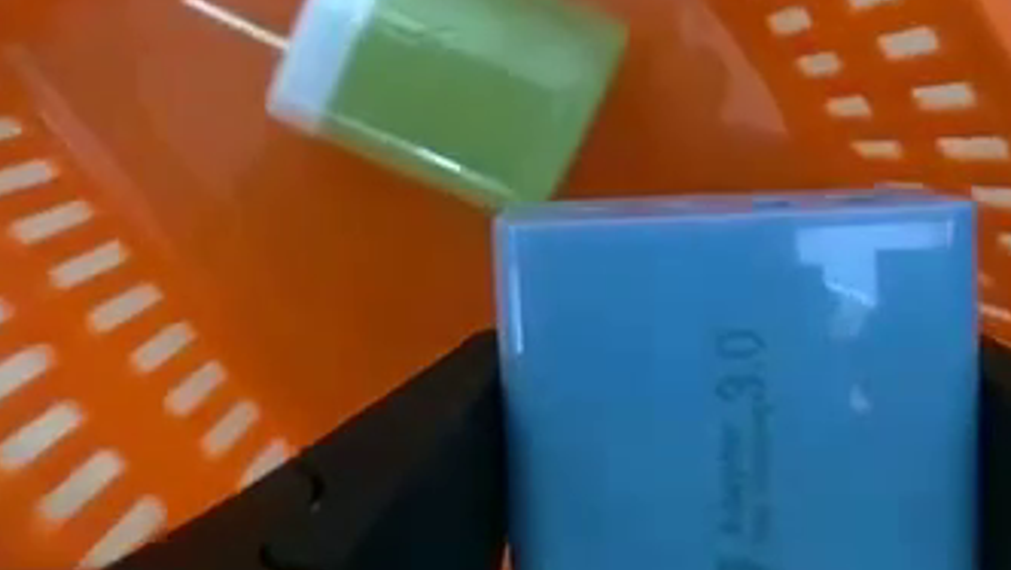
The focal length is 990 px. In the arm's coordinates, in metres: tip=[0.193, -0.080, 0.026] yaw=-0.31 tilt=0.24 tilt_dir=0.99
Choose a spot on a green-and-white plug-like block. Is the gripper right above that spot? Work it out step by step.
Green-and-white plug-like block: pixel (446, 65)
Spot straight below the gripper: (748, 377)
Error right in the picture ≈ -0.035 m
Error up in the picture ≈ 0.034 m
Picture right, in the arm's axes = (cos(yaw), sin(yaw)) = (cos(-0.31), sin(-0.31)) = (0.952, -0.305)
Picture up, in the arm's axes = (-sin(yaw), cos(yaw)) = (0.305, 0.952)
Move = error right × picture right + error up × picture up = -0.035 × (0.952, -0.305) + 0.034 × (0.305, 0.952) = (-0.023, 0.043) m
Target = tip + move = (0.193, -0.080) + (-0.023, 0.043) = (0.170, -0.037) m
Length of the move = √((-0.023)² + 0.043²) = 0.049 m
Lined up (within 0.02 m)? 0.049 ≥ 0.02, so no
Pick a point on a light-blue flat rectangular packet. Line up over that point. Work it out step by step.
Light-blue flat rectangular packet: pixel (738, 464)
Spot straight below the gripper: (748, 377)
Error right in the picture ≈ -0.004 m
Error up in the picture ≈ -0.001 m
Picture right, in the arm's axes = (cos(yaw), sin(yaw)) = (cos(-0.31), sin(-0.31)) = (0.952, -0.305)
Picture up, in the arm's axes = (-sin(yaw), cos(yaw)) = (0.305, 0.952)
Move = error right × picture right + error up × picture up = -0.004 × (0.952, -0.305) + (-0.001) × (0.305, 0.952) = (-0.004, 0.000) m
Target = tip + move = (0.193, -0.080) + (-0.004, 0.000) = (0.189, -0.080) m
Length of the move = √((-0.004)² + 0.000²) = 0.004 m
Lined up before moving (within 0.02 m)? 0.004 < 0.02, so yes
